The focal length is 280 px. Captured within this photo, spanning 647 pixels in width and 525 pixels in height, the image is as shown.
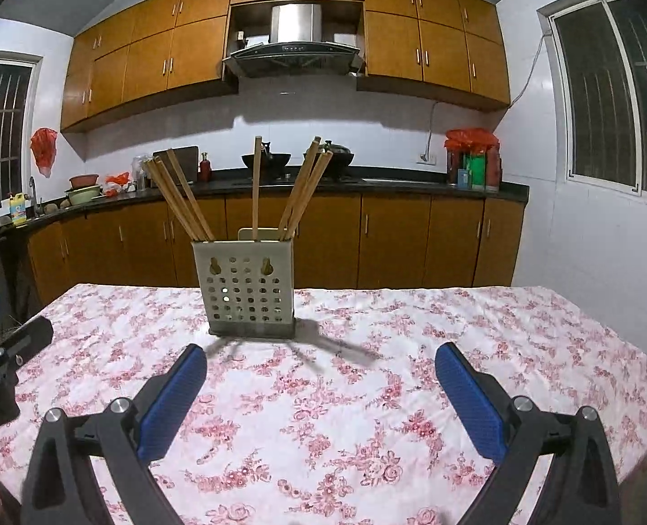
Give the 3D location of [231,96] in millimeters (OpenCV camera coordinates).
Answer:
(-705, -1288, 1783)

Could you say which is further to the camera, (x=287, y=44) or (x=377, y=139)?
(x=377, y=139)

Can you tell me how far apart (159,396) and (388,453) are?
217 mm

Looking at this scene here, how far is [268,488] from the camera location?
16.9 cm

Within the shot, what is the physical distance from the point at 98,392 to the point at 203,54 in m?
1.97

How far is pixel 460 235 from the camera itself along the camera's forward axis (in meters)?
1.59

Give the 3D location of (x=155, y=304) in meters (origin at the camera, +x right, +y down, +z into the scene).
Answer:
(-0.323, 0.078, 0.461)

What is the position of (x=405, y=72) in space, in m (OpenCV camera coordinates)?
(0.534, -1.238, 1.443)

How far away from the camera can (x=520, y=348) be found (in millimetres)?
338

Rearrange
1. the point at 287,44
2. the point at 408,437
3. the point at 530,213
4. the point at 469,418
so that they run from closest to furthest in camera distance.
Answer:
1. the point at 469,418
2. the point at 408,437
3. the point at 287,44
4. the point at 530,213

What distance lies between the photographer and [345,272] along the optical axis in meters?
1.65

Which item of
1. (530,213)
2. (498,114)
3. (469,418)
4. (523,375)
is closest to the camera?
(469,418)

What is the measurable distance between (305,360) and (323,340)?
53 mm

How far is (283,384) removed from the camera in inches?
11.67

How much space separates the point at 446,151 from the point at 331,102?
98.7 centimetres

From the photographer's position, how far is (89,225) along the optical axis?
4.806ft

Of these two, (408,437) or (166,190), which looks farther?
(166,190)

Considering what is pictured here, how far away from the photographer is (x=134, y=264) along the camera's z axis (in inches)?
62.08

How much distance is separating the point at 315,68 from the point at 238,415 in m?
2.08

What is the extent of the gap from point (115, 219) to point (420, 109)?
2367 millimetres

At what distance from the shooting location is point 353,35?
5.365ft

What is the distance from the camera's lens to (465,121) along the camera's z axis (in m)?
1.88

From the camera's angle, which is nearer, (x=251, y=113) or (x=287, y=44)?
(x=287, y=44)
